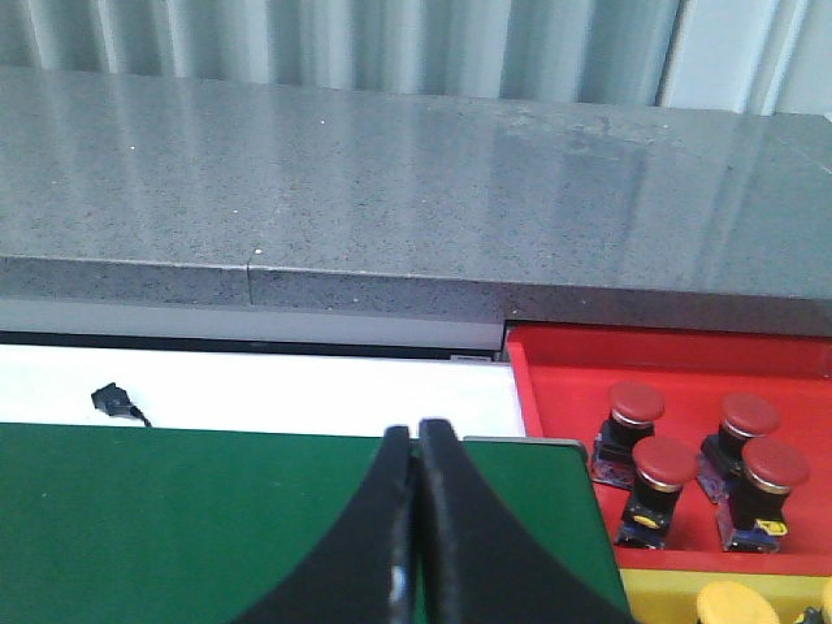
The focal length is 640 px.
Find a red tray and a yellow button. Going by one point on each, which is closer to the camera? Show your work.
Red tray: pixel (567, 364), depth ≈ 57.8 cm
Yellow button: pixel (723, 601), depth ≈ 31.8 cm
Depths: 31.8 < 57.8
Closer to the camera: yellow button
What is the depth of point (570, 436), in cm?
50.6
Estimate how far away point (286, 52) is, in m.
1.05
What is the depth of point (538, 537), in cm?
34.6
